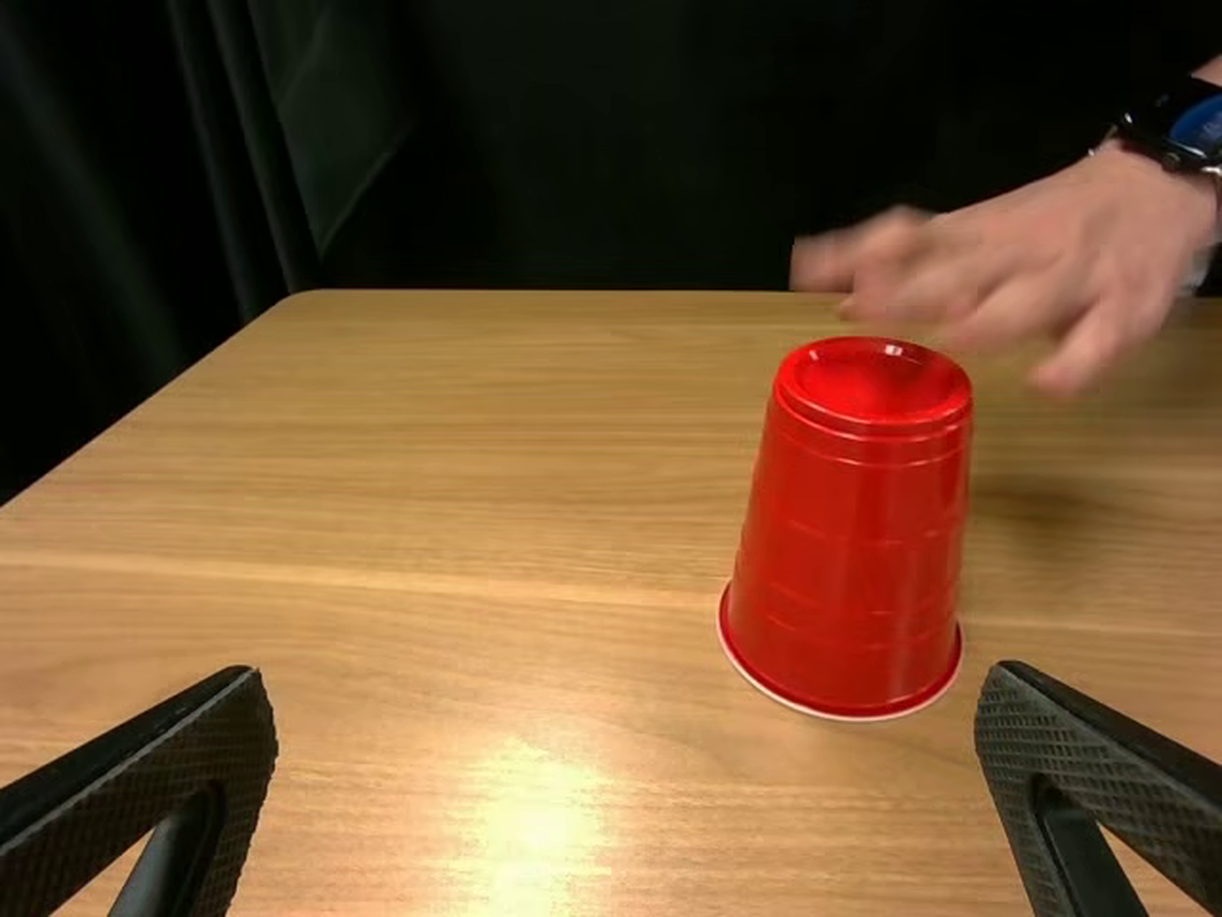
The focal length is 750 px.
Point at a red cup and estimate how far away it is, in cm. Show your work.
Pixel: (837, 602)
Endpoints: (837, 716), (853, 336)
Size in the image = √((853 − 837)² + (716 − 336)²) = 380 px
Physical size ≈ 13.5 cm
Distance from the camera = focal length × physical size / size in the image = 750 × 13.5 / 380 = 26.6 cm
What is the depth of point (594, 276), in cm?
66.9
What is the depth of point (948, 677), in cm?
27.5
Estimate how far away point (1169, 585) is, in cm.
31.0
